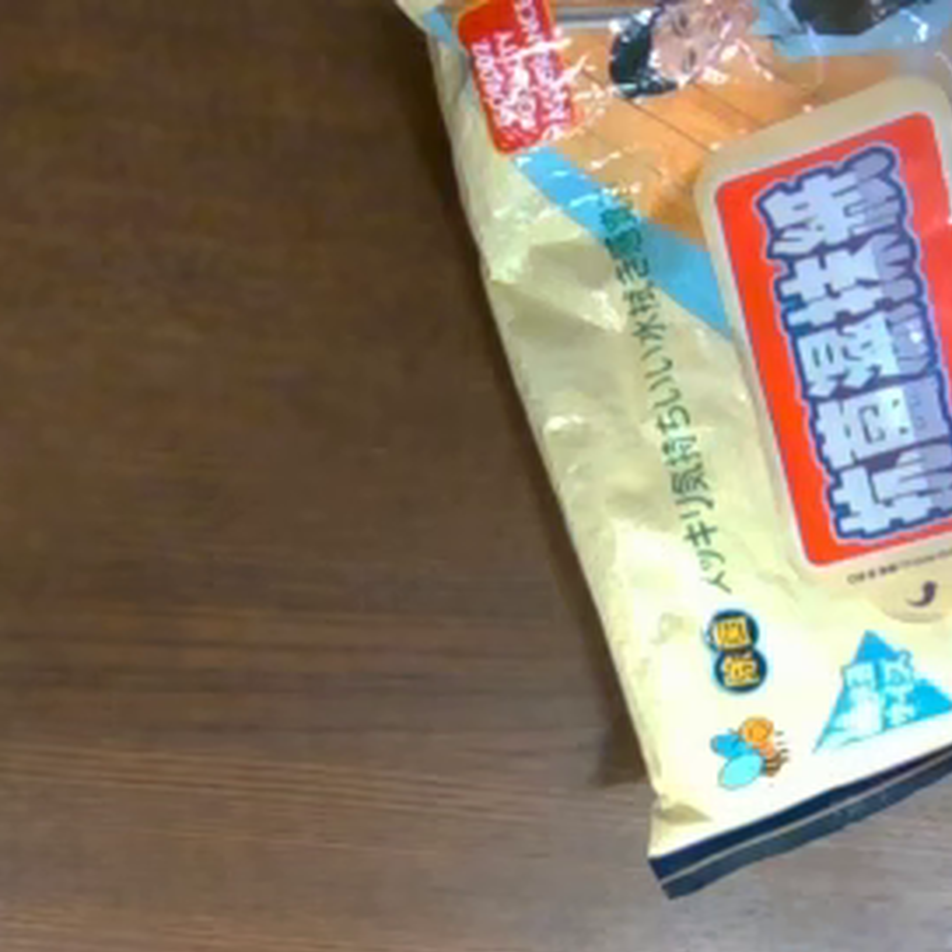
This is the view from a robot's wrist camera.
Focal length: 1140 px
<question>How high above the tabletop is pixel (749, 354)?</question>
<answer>3.0 centimetres</answer>
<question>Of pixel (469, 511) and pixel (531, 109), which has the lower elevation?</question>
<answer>pixel (469, 511)</answer>
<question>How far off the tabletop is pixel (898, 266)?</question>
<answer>3.9 centimetres</answer>
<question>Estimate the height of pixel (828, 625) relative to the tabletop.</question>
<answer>3.6 centimetres</answer>
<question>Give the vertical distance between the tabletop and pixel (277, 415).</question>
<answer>0.0 centimetres</answer>
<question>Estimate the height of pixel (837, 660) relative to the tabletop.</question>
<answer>3.6 centimetres</answer>
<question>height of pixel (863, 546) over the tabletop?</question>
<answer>3.7 centimetres</answer>
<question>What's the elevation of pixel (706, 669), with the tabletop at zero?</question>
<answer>2.9 centimetres</answer>
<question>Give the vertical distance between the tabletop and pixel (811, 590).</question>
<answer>3.5 centimetres</answer>
